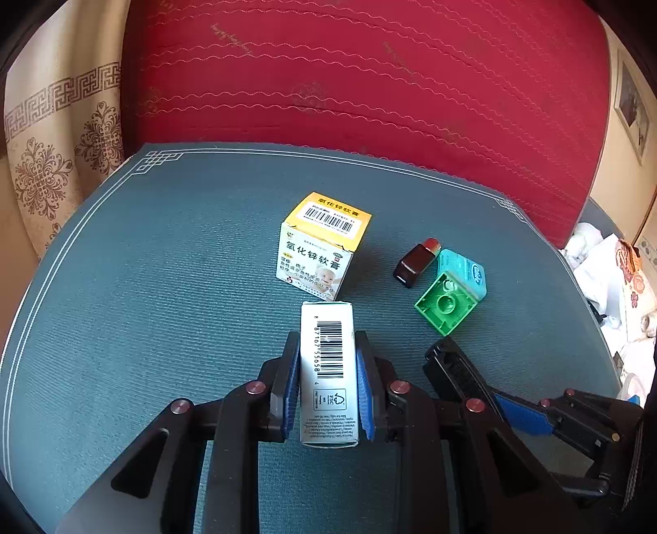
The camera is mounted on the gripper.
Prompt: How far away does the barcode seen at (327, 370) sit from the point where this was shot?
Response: 3.9 inches

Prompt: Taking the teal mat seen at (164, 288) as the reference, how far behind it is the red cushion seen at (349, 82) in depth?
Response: 8.0 inches

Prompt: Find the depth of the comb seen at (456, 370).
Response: 5.1 inches

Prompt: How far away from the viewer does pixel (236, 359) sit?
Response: 5.2 inches

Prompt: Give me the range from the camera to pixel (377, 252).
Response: 8.7 inches

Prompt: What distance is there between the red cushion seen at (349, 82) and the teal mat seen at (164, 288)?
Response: 17.3 inches

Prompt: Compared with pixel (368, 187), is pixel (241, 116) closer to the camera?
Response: nope

